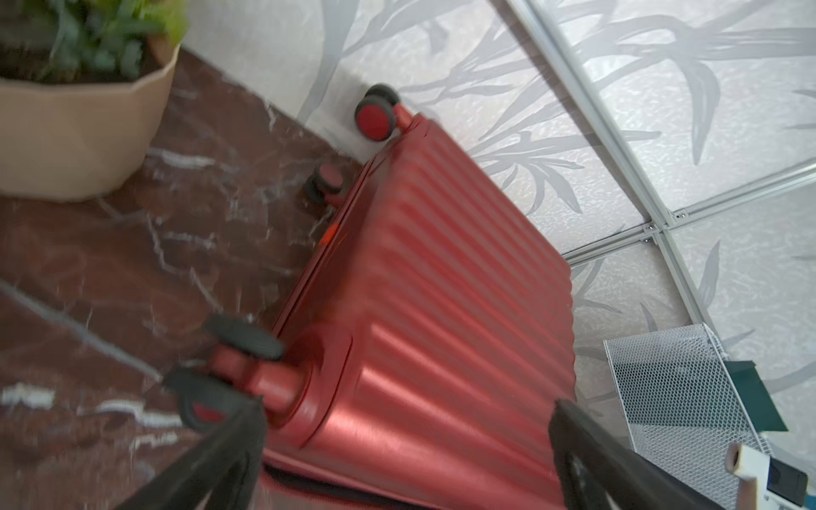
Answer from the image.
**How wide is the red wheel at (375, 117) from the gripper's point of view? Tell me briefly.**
For the red wheel at (375, 117), the width is 53mm.

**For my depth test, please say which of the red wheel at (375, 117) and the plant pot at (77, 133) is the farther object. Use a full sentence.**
For the red wheel at (375, 117) versus the plant pot at (77, 133), the deeper object is the red wheel.

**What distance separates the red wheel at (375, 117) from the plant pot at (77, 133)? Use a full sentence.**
A straight line from the red wheel at (375, 117) to the plant pot at (77, 133) would be 269mm long.

